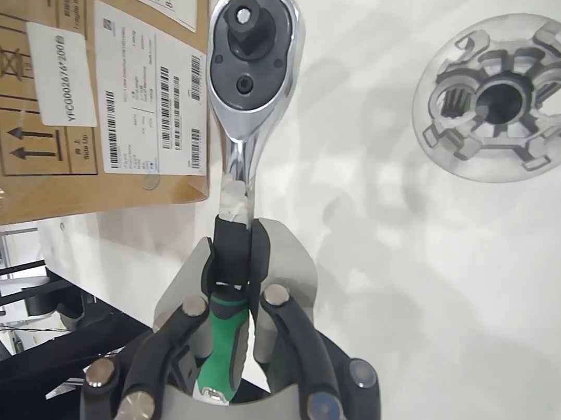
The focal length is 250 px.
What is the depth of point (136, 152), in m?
0.175
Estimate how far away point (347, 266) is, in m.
0.178
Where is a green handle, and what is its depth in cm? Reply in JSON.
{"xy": [221, 371], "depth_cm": 11.3}
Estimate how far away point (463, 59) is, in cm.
8.2
